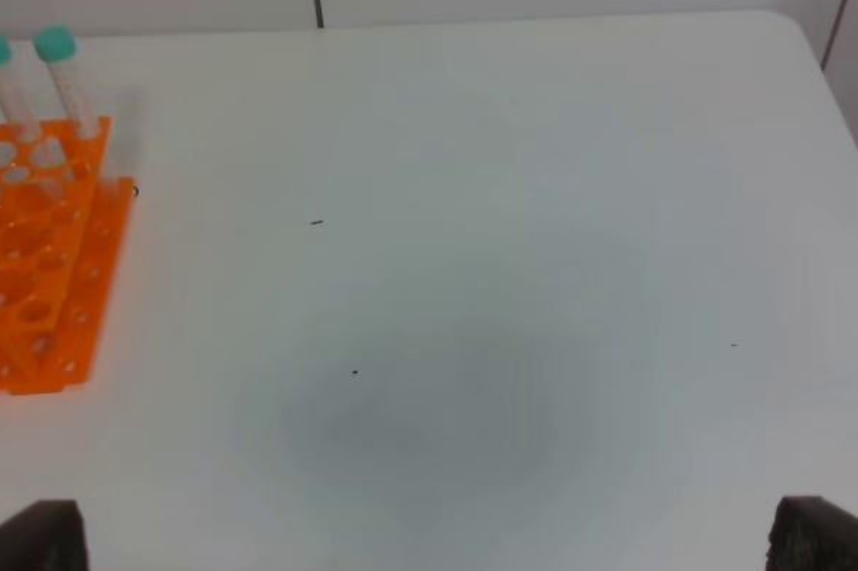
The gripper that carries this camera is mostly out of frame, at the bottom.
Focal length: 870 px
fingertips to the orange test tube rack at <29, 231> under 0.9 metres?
Yes.

